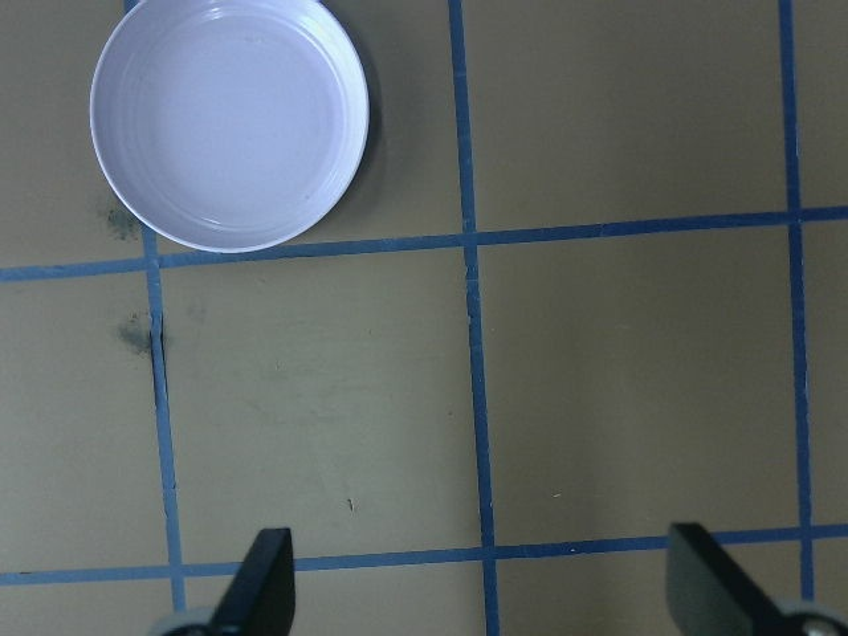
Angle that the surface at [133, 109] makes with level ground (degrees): 27°
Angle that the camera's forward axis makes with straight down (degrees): 3°
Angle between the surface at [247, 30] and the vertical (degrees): 81°
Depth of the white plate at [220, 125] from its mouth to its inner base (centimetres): 2.3 cm
